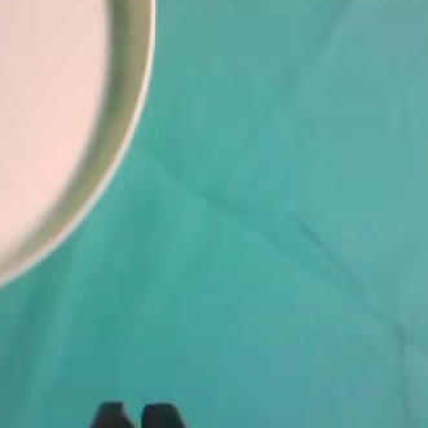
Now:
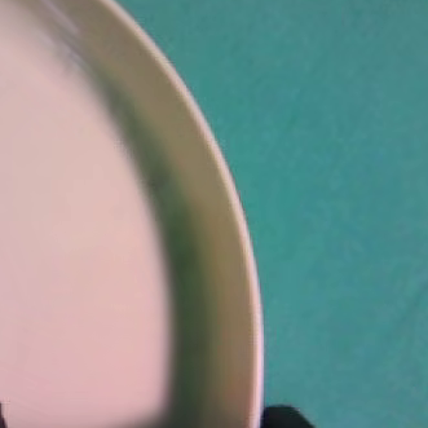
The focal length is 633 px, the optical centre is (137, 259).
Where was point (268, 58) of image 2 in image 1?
out of view
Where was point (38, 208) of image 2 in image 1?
out of view
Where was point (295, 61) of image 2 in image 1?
out of view
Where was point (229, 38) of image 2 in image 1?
out of view
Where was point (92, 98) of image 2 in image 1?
out of view
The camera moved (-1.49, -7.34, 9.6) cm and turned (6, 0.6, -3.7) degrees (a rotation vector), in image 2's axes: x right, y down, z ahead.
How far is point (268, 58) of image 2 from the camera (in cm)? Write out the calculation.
In image 1: out of view, so can't triangulate
Estimated depth ≈ 15.9 cm
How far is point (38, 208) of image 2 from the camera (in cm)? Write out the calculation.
In image 1: out of view, so can't triangulate
Estimated depth ≈ 13.1 cm
